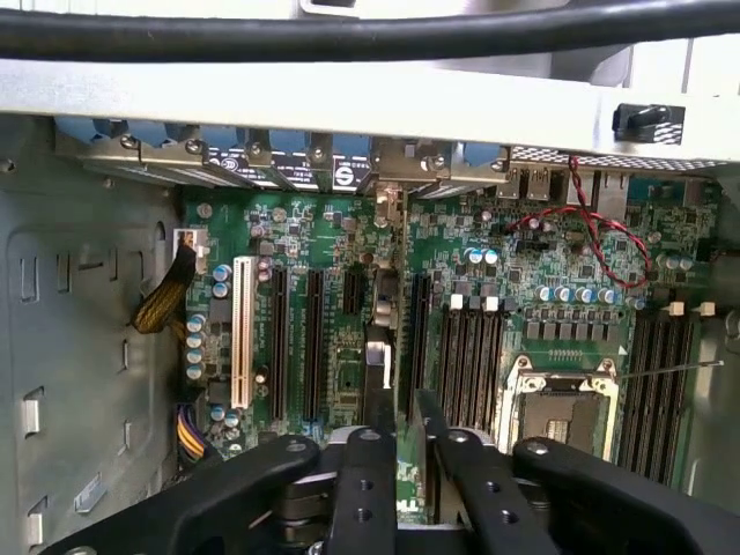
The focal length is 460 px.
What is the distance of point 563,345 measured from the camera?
282mm

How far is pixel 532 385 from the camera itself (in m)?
0.280

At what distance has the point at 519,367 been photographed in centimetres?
28.1

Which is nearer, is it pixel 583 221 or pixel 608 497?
pixel 608 497

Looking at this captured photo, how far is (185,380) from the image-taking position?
0.265 m

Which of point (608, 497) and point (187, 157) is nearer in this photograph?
point (608, 497)

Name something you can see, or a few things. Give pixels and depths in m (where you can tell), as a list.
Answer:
- green motherboard (308, 227): 0.263 m
- red wire (593, 231)
- CPU socket (557, 406): 0.285 m
- gpu (379, 359)

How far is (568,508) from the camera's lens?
0.316 ft

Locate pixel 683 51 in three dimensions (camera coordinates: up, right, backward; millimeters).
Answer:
(148, 202, -288)

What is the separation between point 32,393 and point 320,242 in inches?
6.16

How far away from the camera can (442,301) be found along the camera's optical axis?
0.895ft

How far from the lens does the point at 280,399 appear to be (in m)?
0.268

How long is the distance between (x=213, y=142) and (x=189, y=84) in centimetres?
3.6

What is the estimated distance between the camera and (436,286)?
0.271 meters

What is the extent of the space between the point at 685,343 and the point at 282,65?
29.9 cm

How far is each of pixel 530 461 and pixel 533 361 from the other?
19.2 centimetres

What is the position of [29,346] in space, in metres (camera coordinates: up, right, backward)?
(-0.020, -0.106, -0.140)

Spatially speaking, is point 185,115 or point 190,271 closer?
point 185,115
